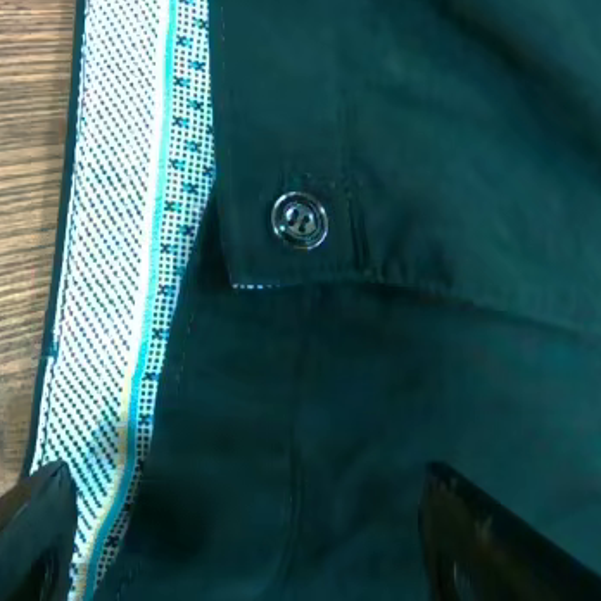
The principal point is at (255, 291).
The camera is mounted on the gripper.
> Give me the position of the snap button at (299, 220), taking the gripper's closed fingertip point as the reference, in centimeters along the camera axes (x forward, y left, z up).
(3.9, -1.2, 5.1)
